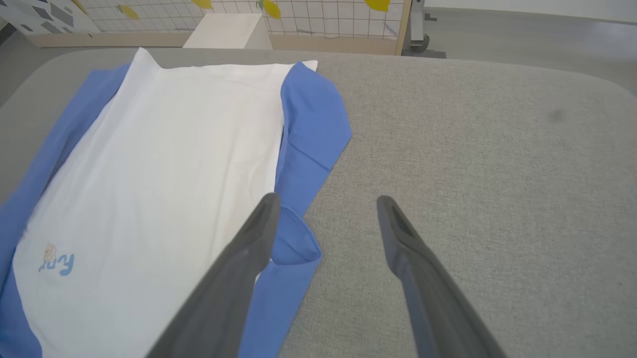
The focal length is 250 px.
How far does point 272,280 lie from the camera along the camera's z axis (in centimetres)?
21.4

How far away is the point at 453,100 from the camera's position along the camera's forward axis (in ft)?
0.956

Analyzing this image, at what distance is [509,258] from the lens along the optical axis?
0.208m

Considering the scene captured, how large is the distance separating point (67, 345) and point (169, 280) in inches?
4.40

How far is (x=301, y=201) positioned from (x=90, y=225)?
0.236 meters

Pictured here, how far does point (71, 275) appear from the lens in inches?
9.45

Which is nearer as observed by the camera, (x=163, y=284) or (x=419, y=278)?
(x=419, y=278)

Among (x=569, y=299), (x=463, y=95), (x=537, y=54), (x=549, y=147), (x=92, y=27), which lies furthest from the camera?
(x=92, y=27)

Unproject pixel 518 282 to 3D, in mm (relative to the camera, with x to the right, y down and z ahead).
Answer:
(167, 88, 201)

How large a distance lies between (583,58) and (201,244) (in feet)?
3.782

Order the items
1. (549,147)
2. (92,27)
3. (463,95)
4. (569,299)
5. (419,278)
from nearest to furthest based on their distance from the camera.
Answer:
(419,278)
(569,299)
(549,147)
(463,95)
(92,27)

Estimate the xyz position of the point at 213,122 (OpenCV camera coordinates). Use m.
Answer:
(-0.132, -0.070, 0.307)

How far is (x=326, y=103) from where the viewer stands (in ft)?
0.939

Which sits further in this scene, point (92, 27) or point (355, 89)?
point (92, 27)

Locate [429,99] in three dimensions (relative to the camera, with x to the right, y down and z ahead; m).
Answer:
(0.133, -0.096, 0.295)

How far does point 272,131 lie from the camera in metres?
0.290

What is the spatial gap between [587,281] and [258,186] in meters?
0.308

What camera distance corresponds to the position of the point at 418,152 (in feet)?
0.850

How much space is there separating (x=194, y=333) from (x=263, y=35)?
0.924m

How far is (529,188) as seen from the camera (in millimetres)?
234

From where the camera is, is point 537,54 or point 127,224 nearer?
point 127,224

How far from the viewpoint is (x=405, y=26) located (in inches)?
27.99

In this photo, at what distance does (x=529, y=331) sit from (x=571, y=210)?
0.397ft
